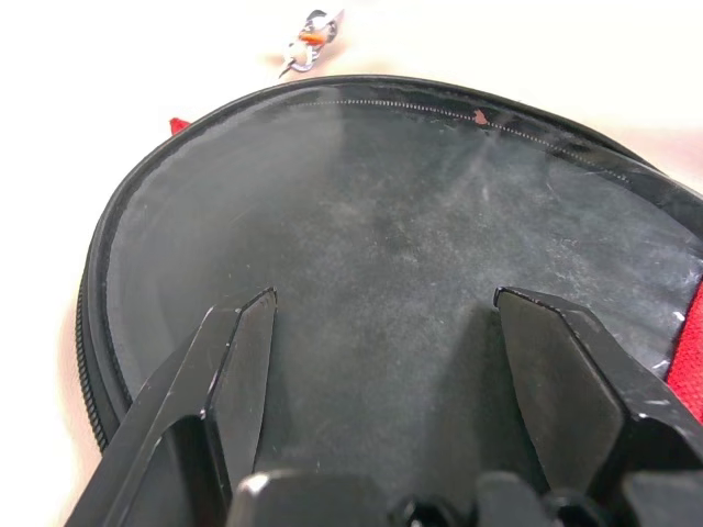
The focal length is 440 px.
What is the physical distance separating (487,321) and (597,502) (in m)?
0.05

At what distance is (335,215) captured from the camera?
0.449 feet

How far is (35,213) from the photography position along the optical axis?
0.14m

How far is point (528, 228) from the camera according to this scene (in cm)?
13.7

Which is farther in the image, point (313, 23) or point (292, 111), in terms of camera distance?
point (313, 23)

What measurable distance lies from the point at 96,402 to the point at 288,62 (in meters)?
0.19

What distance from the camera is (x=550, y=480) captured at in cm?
7.6

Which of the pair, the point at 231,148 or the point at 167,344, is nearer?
the point at 167,344

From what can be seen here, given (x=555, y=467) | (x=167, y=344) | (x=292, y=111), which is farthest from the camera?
(x=292, y=111)

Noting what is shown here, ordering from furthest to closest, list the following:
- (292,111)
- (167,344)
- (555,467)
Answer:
(292,111), (167,344), (555,467)

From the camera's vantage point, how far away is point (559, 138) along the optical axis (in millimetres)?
163

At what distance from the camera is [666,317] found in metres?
0.11

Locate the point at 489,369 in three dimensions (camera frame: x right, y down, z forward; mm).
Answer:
(32, 25, 101)

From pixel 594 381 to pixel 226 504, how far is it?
0.190 ft

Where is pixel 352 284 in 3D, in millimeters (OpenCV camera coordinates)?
(0, 5, 118)

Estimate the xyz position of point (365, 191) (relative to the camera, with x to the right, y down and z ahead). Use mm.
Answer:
(5, -25, 146)

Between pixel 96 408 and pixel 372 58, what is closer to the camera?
pixel 96 408

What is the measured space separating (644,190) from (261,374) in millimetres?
137

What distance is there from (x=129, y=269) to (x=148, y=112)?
0.375 feet

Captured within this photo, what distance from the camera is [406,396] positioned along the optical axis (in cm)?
9.6

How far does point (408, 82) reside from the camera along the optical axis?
6.96 inches

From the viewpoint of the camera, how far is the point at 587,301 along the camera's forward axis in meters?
0.12
